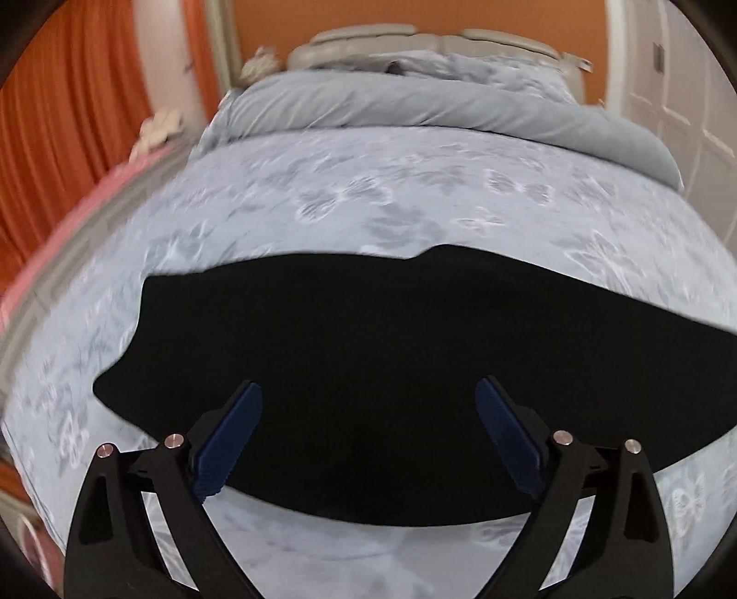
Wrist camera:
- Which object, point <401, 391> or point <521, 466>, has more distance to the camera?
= point <401, 391>
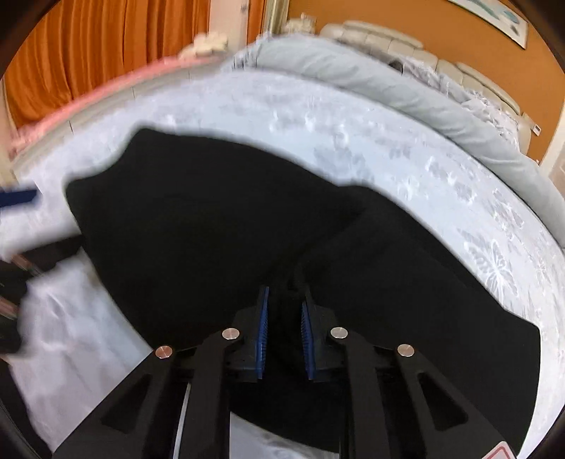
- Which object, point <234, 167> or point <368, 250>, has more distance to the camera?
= point <234, 167>
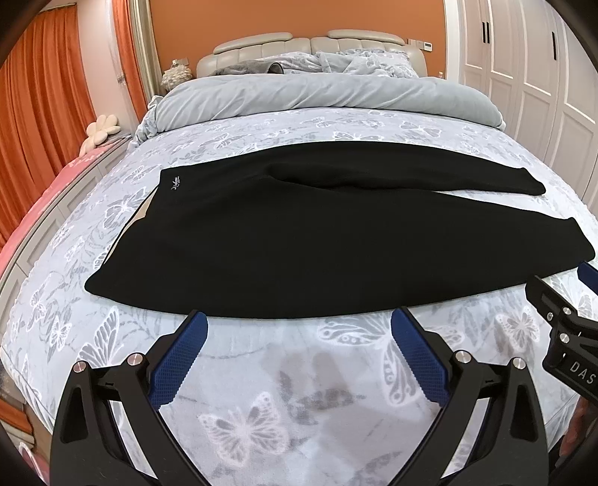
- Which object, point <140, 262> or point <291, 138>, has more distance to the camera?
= point <291, 138>
